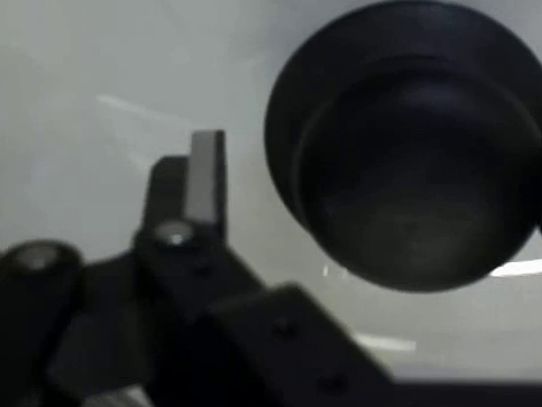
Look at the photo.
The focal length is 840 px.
Input: Is the round black knob less than 10 cm in width? Format: JSON
Output: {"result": true}
Input: Picture the camera frozen in place: which way must the round black knob move to reach the horizontal centre of the image? Format: JSON
Output: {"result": "left"}
